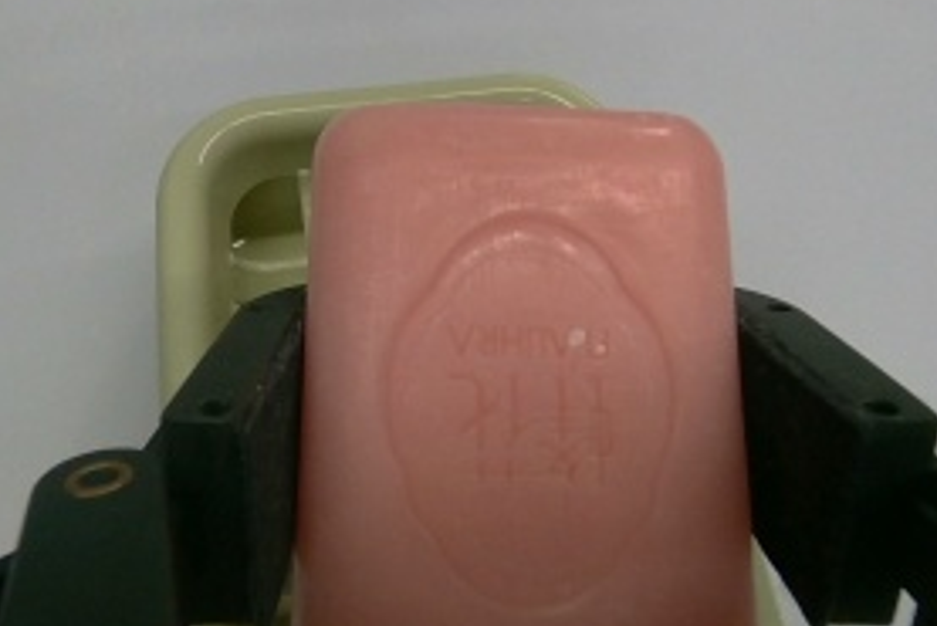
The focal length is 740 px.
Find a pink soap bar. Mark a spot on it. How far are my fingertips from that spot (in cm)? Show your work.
Where the fingertips would meet: pixel (495, 347), depth ≈ 11.4 cm
Pink soap bar: pixel (526, 560), depth ≈ 7.6 cm
Ahead = object depth − fingertip depth = 7.6 − 11.4 = -3.8 cm
Right of the fingertips ≈ 0.0 cm
Down from the fingertips ≈ 2.0 cm
Distance = √(ahead² + right² + down²) = √((-3.8)² + 0.0² + 2.0²) = 4.3 cm
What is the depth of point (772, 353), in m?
0.08
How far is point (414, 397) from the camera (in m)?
0.08
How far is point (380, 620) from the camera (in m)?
0.07
